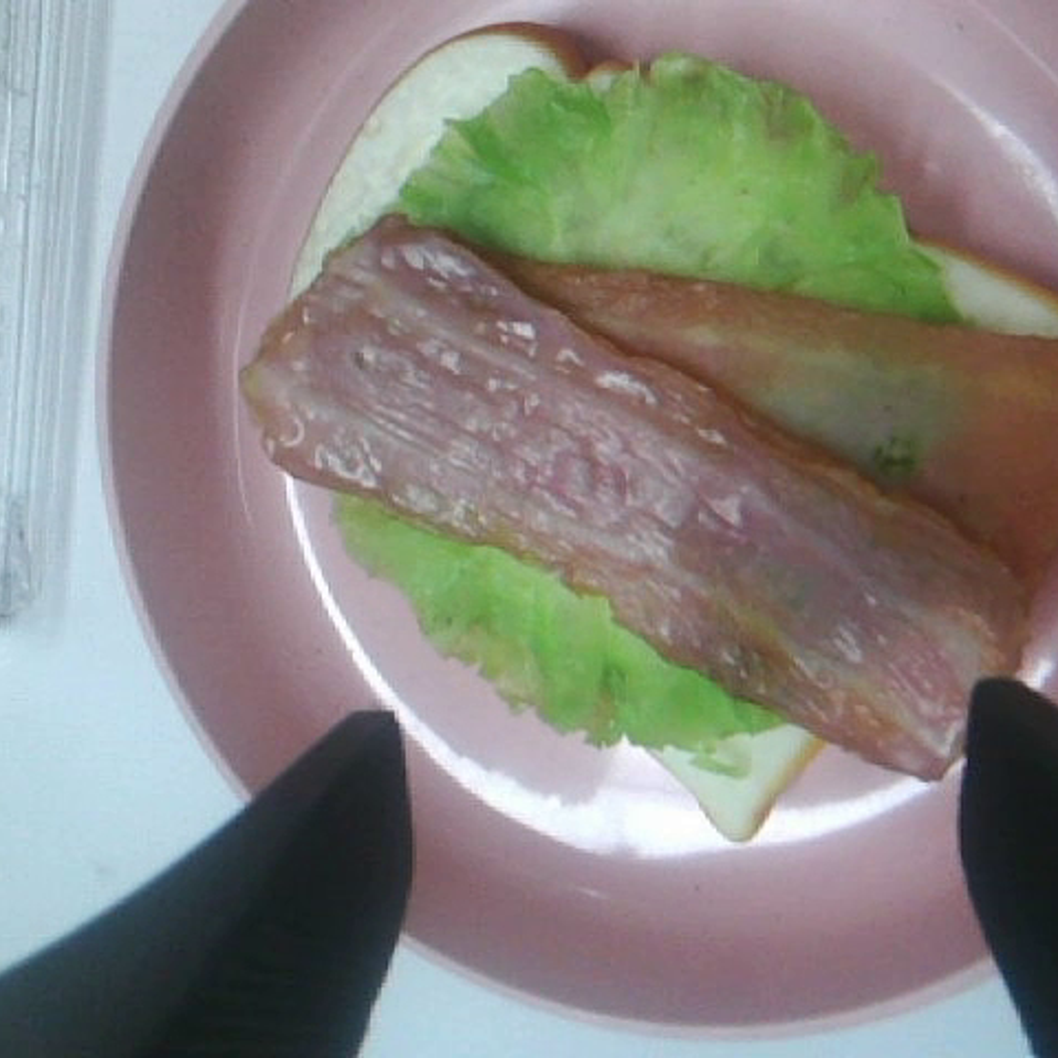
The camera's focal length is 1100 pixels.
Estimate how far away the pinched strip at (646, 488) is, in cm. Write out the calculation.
True size ≈ 4.1 cm
Opposite edges: (588, 591), (705, 386)
Size in pixels = √((705 − 588)² + (591 − 386)²) = 236 px
Distance from the camera = focal length × true size ÷ size in pixels = 1100 × 4.1 ÷ 236 = 19.1 cm
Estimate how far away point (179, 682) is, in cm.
21.3
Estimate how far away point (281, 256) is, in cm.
21.7
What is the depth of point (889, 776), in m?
0.207
